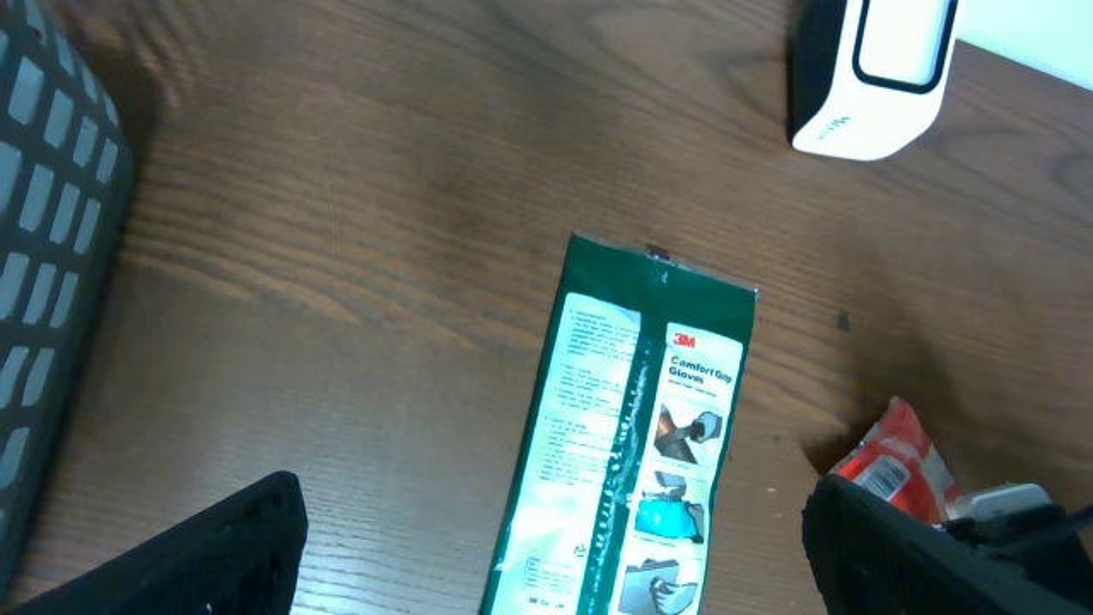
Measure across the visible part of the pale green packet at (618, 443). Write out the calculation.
Physical size ≈ 12.9 cm
Edge pixels: (529, 424), (719, 465)
Size in the image = √((719 − 529)² + (465 − 424)²) = 194 px
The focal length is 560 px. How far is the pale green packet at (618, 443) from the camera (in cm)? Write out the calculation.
Distance = focal length × physical size / size in the image = 560 × 12.9 / 194 = 37.2 cm
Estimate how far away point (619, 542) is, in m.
0.341
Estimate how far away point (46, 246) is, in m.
0.237
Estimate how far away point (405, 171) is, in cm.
35.9
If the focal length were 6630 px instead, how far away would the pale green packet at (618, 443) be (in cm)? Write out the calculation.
Distance = focal length × physical size / size in the image = 6630 × 12.9 / 194 = 440.9 cm
